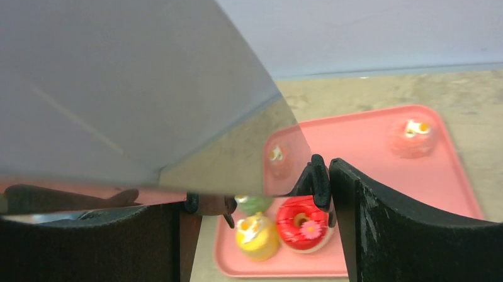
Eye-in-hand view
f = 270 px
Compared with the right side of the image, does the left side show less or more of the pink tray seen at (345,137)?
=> less
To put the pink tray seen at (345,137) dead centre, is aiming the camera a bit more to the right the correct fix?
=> yes
